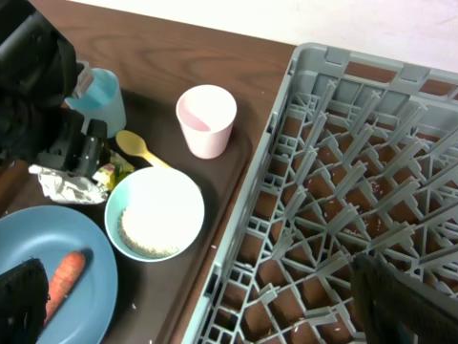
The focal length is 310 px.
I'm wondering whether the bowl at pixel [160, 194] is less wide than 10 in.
yes
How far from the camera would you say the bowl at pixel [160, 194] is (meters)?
It's roughly 0.417 m from the lens.
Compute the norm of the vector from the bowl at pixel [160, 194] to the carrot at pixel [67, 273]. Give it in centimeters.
I get 14.8 cm.
